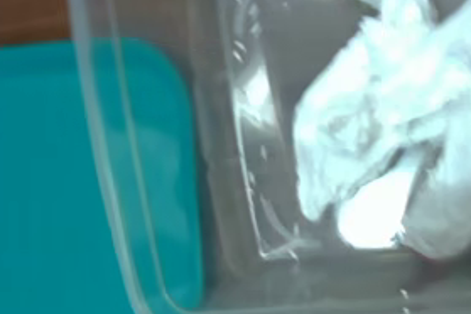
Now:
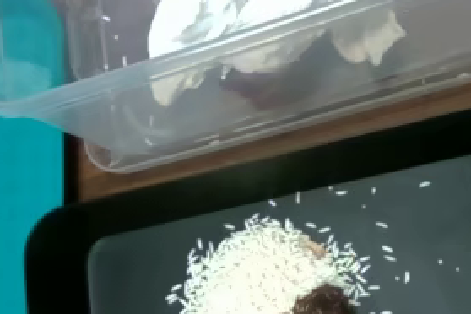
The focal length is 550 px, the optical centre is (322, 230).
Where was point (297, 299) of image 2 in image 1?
out of view
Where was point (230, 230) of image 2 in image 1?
out of view
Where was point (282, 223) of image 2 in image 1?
out of view
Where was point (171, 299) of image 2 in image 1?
out of view
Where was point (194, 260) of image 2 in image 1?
out of view
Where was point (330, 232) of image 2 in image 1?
out of view
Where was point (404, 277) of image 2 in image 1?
out of view
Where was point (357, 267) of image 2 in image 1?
out of view
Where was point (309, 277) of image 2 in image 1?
out of view
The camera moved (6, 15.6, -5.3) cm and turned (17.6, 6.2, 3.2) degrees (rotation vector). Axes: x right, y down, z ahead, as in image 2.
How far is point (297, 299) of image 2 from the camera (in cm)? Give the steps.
Match in image 1: out of view, so can't triangulate
Depth ~ 29.2 cm
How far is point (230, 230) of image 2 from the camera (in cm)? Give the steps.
Match in image 1: out of view, so can't triangulate
Depth ~ 31.4 cm
